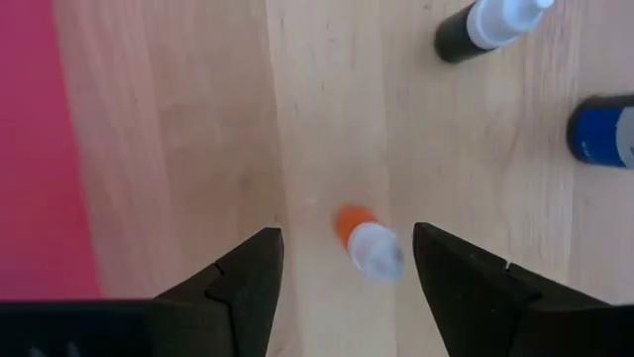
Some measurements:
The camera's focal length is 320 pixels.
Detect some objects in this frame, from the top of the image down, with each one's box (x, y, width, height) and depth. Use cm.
- red mat: [0, 0, 99, 299]; 13.2 cm
- blue bottle: [568, 95, 66, 74]; 13.6 cm
- orange bottle white cap: [337, 206, 67, 77]; 11.1 cm

